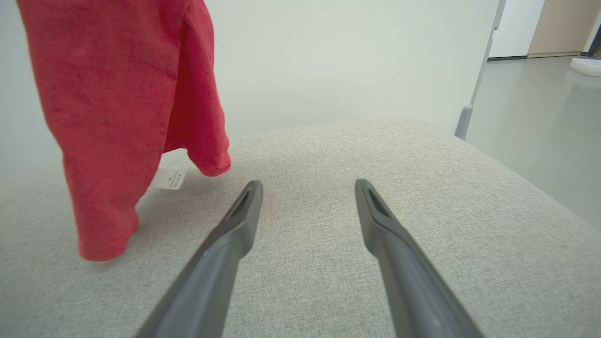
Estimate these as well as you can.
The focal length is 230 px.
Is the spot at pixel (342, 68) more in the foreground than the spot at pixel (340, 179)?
No
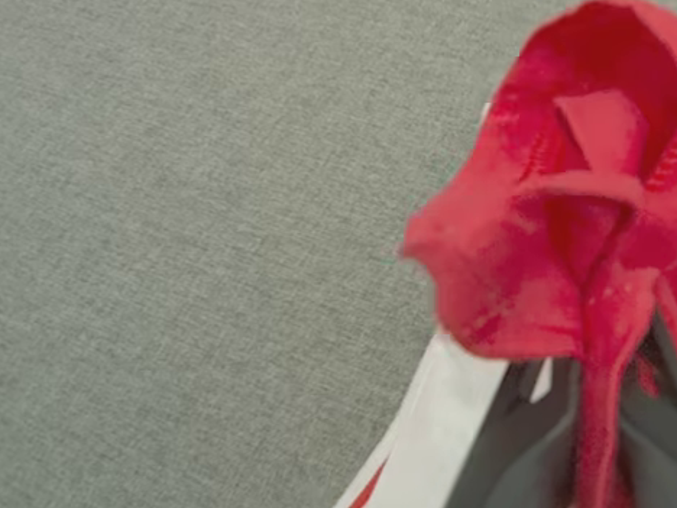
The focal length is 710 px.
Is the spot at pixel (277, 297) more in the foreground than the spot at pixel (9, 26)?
Yes
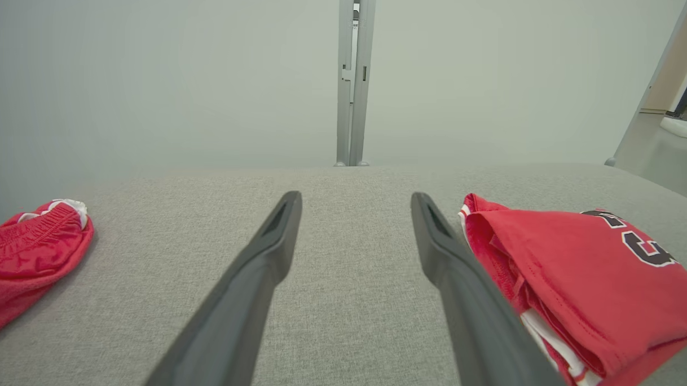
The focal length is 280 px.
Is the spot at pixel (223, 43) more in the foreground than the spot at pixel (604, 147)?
Yes
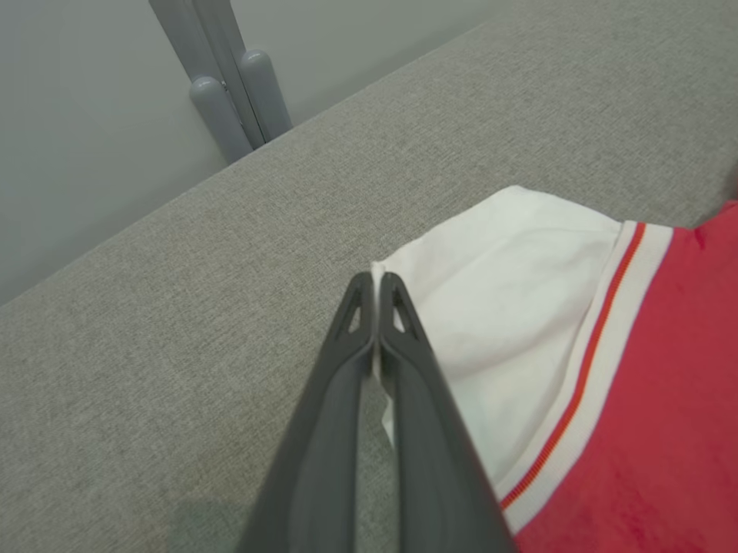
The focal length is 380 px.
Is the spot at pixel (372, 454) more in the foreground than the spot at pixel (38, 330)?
Yes
